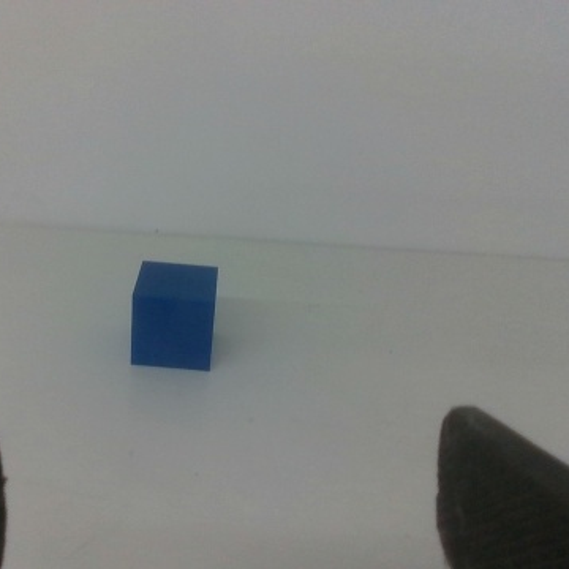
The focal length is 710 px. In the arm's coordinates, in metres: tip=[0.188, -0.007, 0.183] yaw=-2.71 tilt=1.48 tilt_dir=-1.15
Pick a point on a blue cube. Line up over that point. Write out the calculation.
Blue cube: pixel (174, 316)
Going straight down, the gripper lands: below the picture
Error right in the picture ≈ -0.009 m
Error up in the picture ≈ 0.294 m
Picture right, in the arm's axes = (cos(yaw), sin(yaw)) = (cos(-2.71), sin(-2.71)) = (-0.908, -0.418)
Picture up, in the arm's axes = (-sin(yaw), cos(yaw)) = (0.418, -0.908)
Move = error right * picture right + error up * picture up = -0.009 * (-0.908, -0.418) + 0.294 * (0.418, -0.908) = (0.131, -0.263) m
Target = tip + move = (0.188, -0.007) + (0.131, -0.263) = (0.319, -0.270) m
Distance to move = sqrt(0.131^2 + (-0.263)^2) = 0.294 m
Lined up before moving (within 0.02 m)? 0.294 >= 0.02, so no
